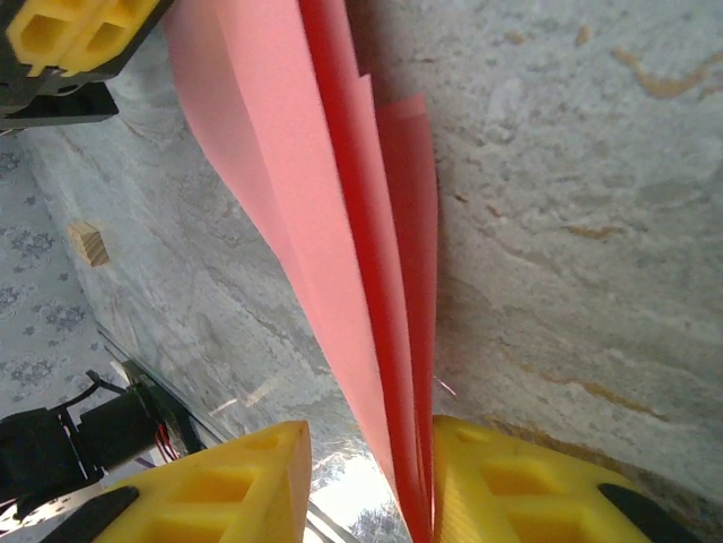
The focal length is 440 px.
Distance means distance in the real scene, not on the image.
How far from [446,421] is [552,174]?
50 mm

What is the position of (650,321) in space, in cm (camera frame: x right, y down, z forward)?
(4.1, 0.7, 6.2)

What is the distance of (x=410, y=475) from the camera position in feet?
0.30

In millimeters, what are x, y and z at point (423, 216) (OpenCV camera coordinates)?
(11, -10, 84)

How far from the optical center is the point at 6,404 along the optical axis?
61.1 centimetres

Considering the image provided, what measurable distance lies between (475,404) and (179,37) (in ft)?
0.43

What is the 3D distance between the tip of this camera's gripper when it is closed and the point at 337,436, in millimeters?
68

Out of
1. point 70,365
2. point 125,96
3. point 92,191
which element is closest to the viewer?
point 125,96

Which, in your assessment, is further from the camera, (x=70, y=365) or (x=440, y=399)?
(x=70, y=365)

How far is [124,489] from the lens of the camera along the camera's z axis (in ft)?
0.21

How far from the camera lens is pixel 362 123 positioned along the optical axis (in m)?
0.08

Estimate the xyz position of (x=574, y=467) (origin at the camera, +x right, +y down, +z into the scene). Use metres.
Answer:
(0.033, 0.030, 0.068)

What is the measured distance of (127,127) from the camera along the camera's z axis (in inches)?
8.26

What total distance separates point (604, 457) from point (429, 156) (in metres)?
0.06

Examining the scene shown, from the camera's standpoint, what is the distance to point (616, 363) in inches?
2.69

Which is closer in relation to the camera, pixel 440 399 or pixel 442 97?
pixel 442 97

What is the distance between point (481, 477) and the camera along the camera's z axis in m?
0.07

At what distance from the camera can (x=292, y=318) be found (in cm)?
15.0

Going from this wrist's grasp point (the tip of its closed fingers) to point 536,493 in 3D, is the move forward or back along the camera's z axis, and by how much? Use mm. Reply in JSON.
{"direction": "back", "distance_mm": 23}

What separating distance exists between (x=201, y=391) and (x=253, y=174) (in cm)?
21.3

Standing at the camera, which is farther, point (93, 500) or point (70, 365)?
point (70, 365)

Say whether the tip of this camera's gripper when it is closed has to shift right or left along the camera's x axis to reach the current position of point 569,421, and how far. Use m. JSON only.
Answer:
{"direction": "right", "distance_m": 0.036}

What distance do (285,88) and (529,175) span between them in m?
0.05

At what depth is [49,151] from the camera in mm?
417

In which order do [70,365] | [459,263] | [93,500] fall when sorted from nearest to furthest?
1. [93,500]
2. [459,263]
3. [70,365]

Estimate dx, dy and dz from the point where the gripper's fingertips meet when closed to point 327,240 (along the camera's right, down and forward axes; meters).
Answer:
(-0.009, -0.042, 0.000)

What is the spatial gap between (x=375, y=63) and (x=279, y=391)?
13.9cm
